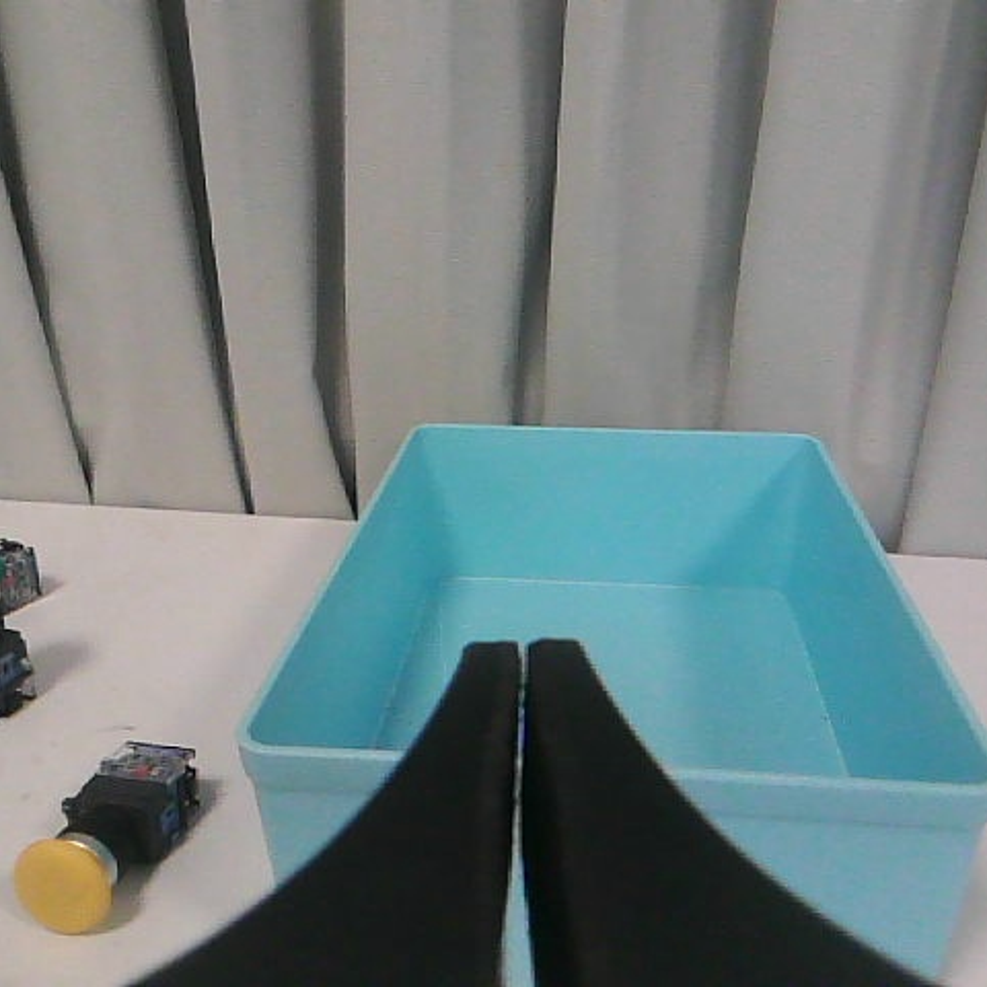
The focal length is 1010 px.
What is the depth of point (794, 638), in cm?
57.4
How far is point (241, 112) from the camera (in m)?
0.578
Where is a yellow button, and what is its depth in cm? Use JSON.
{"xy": [64, 889], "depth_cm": 37.4}
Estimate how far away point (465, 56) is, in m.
0.556
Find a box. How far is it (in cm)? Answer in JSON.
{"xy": [718, 574], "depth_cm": 61.7}
